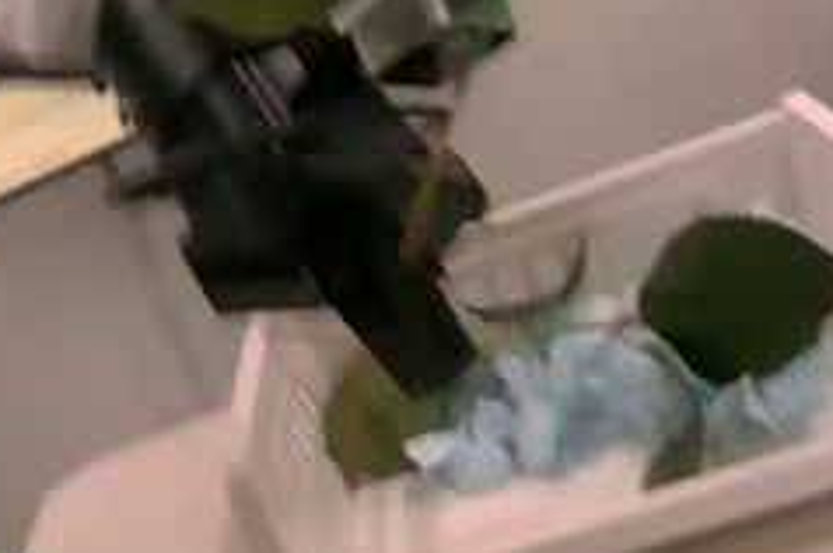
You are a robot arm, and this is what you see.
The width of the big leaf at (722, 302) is 3.7 inches.
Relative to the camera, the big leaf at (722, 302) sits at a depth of 28.6 inches.
